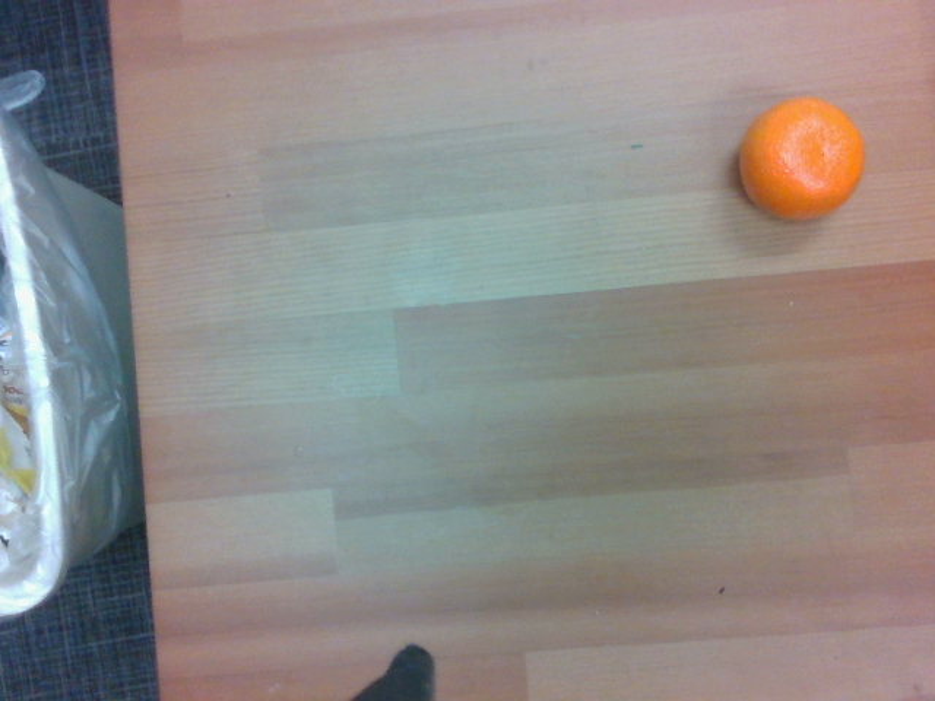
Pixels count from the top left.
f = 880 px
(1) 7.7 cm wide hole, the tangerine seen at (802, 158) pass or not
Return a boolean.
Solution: true
